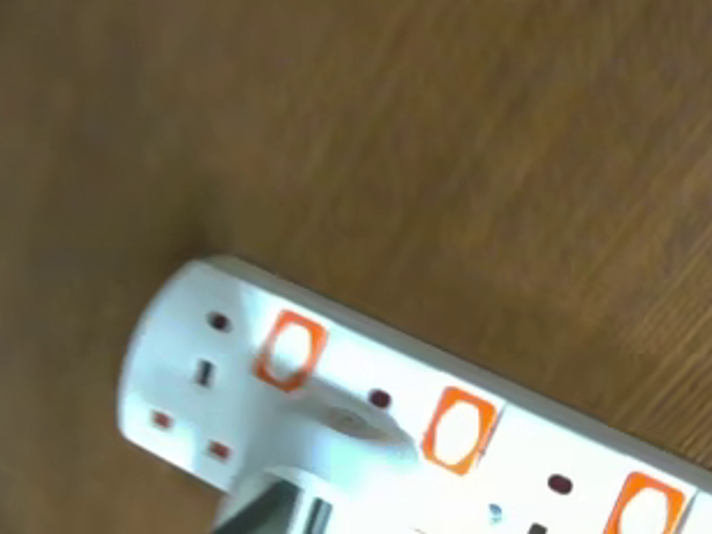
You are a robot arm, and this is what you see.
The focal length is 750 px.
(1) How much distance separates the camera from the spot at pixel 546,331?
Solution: It's roughly 21.4 centimeters from the lens.
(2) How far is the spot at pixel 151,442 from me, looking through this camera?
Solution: Its depth is about 24.3 centimeters.
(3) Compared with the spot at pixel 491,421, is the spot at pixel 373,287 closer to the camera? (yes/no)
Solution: No
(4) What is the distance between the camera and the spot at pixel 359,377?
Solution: I'd say 21.2 centimeters.
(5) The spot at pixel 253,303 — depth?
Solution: Looks like 22.5 centimeters.
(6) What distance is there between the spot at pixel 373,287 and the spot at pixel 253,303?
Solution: Around 3.7 centimeters.
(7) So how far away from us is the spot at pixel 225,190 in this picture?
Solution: Approximately 25.0 centimeters.
